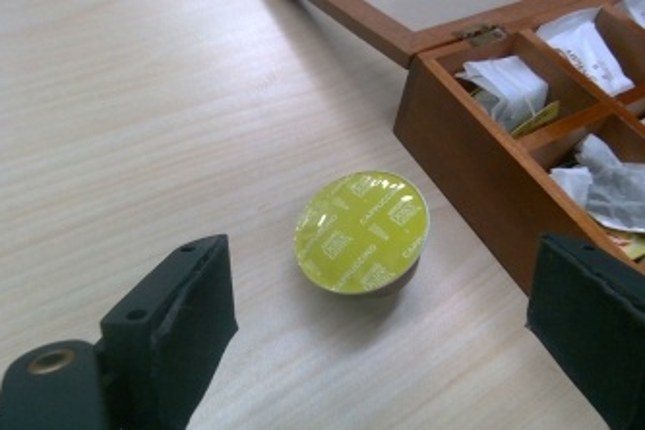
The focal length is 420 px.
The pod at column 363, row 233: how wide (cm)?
Approximately 5.2 cm.
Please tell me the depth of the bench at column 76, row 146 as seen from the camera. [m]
Approximately 0.207 m.
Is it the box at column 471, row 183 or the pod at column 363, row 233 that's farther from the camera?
The box.
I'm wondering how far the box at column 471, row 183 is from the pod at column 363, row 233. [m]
Approximately 0.065 m.
